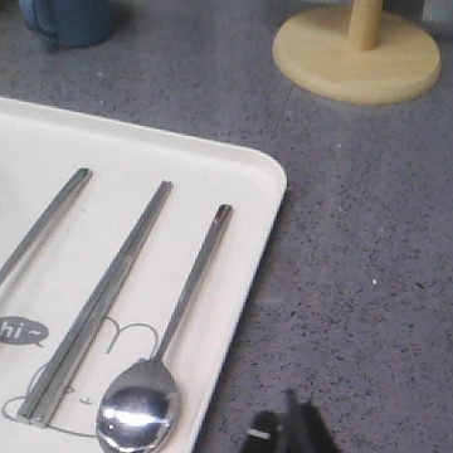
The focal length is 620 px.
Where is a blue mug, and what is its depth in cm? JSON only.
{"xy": [63, 22], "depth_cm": 51.4}
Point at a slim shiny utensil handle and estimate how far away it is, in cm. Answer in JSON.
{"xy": [38, 408], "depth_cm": 29.6}
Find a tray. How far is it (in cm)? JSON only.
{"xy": [22, 147], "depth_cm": 43.4}
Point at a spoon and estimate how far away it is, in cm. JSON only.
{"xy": [139, 408], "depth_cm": 29.3}
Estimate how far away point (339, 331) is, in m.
0.348
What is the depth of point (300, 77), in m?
0.514
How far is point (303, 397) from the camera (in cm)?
31.7
